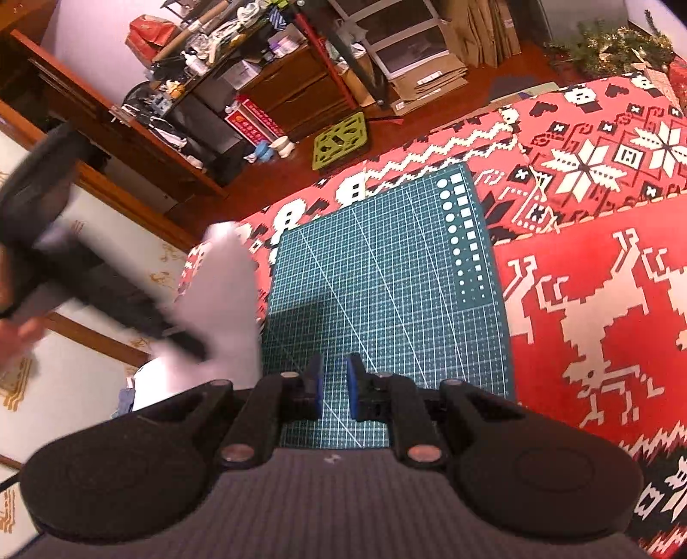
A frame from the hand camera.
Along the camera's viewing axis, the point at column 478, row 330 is 0.25 m out.
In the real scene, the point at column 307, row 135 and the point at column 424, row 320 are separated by 1.80 m, point to point.
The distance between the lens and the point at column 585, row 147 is 0.24 m.
